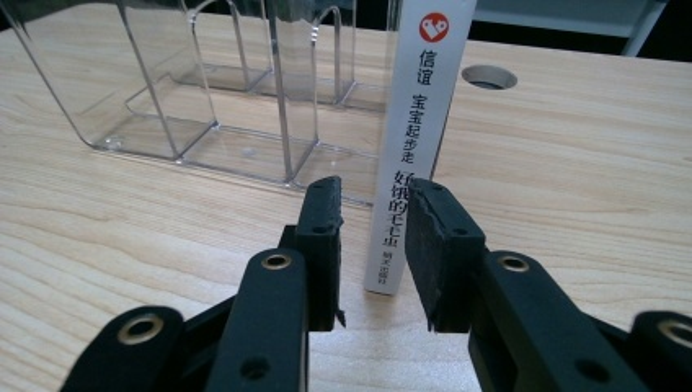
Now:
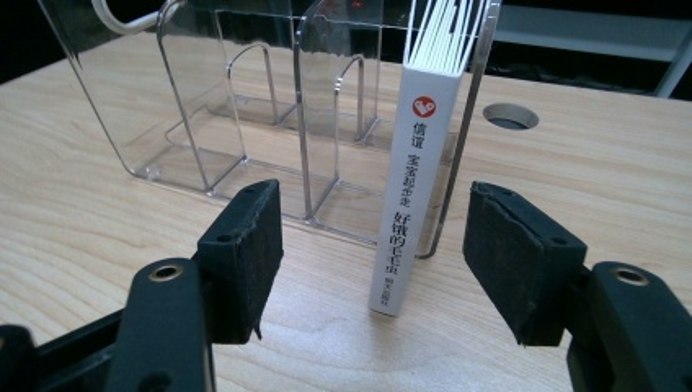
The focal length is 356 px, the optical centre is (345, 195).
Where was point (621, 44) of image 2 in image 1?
[583, 21]
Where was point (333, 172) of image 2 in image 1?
[313, 134]
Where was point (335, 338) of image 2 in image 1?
hidden
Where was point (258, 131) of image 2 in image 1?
[229, 98]
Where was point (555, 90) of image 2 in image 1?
[531, 52]
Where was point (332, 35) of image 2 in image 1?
out of view
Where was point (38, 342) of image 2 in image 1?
out of view
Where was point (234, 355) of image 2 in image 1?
hidden
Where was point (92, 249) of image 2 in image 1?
[47, 225]
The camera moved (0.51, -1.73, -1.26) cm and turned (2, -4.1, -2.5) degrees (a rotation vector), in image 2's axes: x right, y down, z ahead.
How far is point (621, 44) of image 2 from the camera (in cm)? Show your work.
In image 1: (583, 21)
Lens distortion: small
Without the rotation = (583, 21) rotated by (-2, 4.1, 2.5) degrees = (625, 39)
Disparity in y = 39 − 44 = -5 px, too small to triangulate
Estimated depth ≈ 138.0 cm
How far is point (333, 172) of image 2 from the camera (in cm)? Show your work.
In image 1: (313, 134)
Lens distortion: small
Without the rotation = (313, 134) rotated by (-2, 4.1, 2.5) degrees = (341, 146)
Disparity in y = 146 − 172 = -26 px
Pixels from centre = 146 − 195 = -49 px
Depth = (focal length × move down − pixels from centre × move ahead) ÷ disparity = (356 × (-1.73) − (-49) × (-1.26)) ÷ (-26) = (-615.88 − 61.74) ÷ (-26) = -677.62 ÷ (-26) = 26.1 cm
